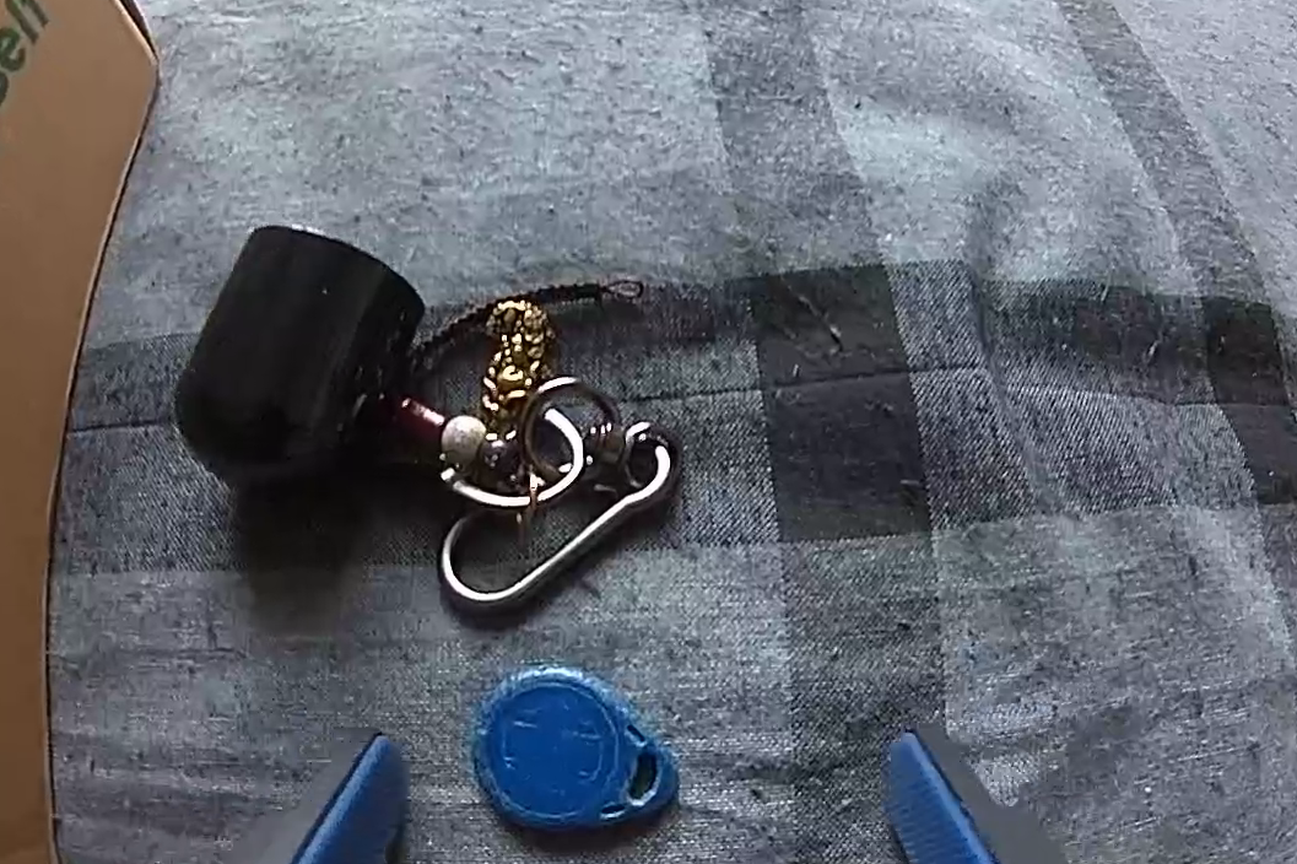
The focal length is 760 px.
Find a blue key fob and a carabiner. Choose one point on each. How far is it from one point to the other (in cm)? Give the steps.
Blue key fob: at (572, 760), depth: about 11.8 cm
Carabiner: at (561, 561), depth: about 12.9 cm
Offset in the image plane: about 3.2 cm
Depth offset = 12.9 - 11.8 = 1.1 cm
Total distance = sqrt(offset in the image plane^2 + depth offset^2) = sqrt(3.2^2 + 1.1^2) = 3.4 cm
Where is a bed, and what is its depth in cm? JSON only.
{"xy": [912, 173], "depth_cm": 14.7}
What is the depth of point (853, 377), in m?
0.14
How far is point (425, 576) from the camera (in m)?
0.13
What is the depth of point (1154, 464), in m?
0.13
